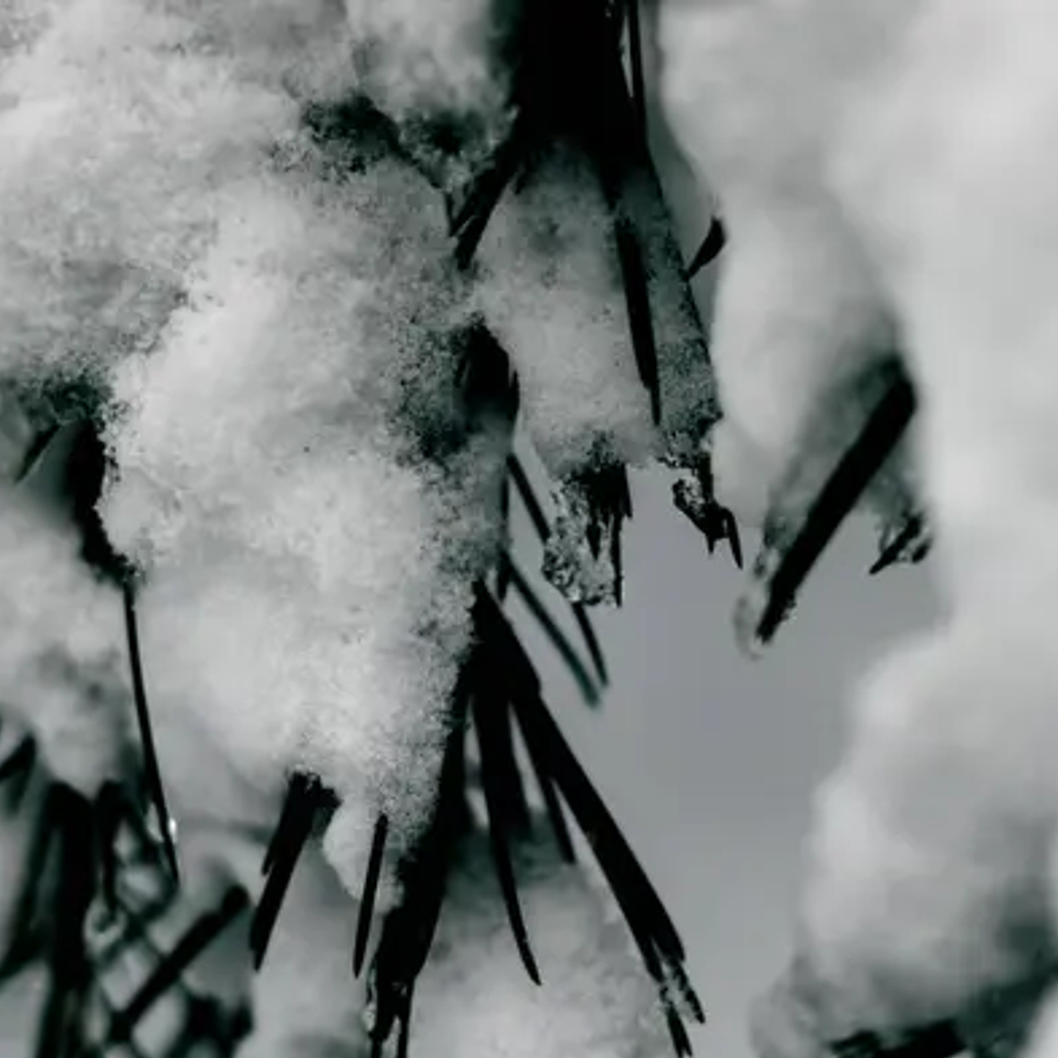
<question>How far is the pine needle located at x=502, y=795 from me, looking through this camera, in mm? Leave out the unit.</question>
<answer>220</answer>
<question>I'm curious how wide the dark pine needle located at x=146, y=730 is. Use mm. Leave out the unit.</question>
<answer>1</answer>
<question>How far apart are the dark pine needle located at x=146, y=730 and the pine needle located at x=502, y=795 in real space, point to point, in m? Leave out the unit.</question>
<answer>0.032</answer>
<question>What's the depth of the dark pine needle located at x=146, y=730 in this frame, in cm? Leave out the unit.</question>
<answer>20.5</answer>
